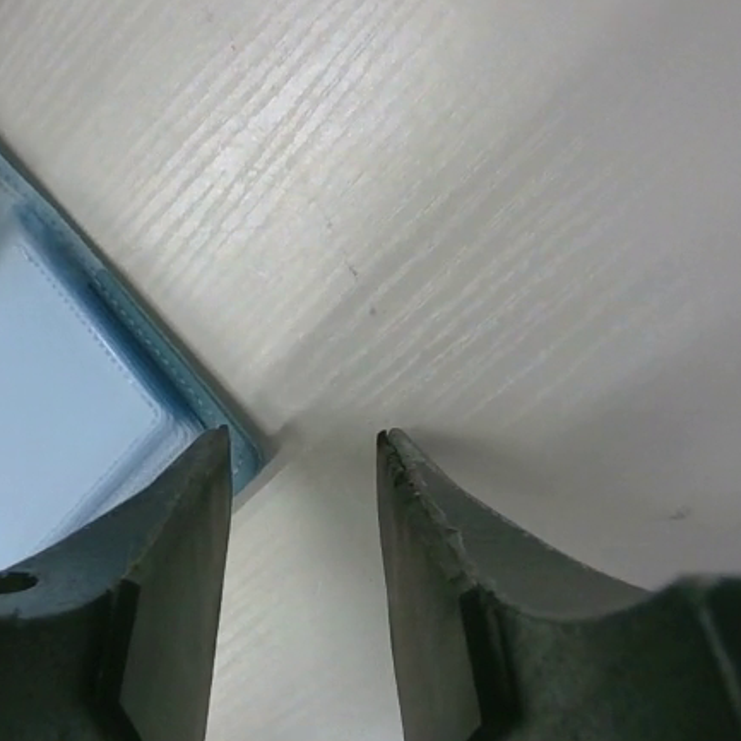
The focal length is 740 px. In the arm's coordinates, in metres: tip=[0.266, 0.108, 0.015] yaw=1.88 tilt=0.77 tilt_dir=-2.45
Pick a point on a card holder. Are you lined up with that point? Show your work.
Card holder: pixel (48, 397)
Where the gripper would land if lowered straight down: (319, 427)
Gap right in the picture ≈ -0.064 m
Gap up in the picture ≈ 0.003 m
Picture right, in the arm's axes = (cos(yaw), sin(yaw)) = (cos(1.88), sin(1.88)) = (-0.304, 0.953)
Picture up, in the arm's axes = (-sin(yaw), cos(yaw)) = (-0.953, -0.304)
Move = gap right × picture right + gap up × picture up = -0.064 × (-0.304, 0.953) + 0.003 × (-0.953, -0.304) = (0.017, -0.062) m
Target = tip + move = (0.266, 0.108) + (0.017, -0.062) = (0.283, 0.046) m
Length of the move = √(0.017² + (-0.062)²) = 0.064 m
Lined up (within 0.02 m)? 0.064 ≥ 0.02, so no
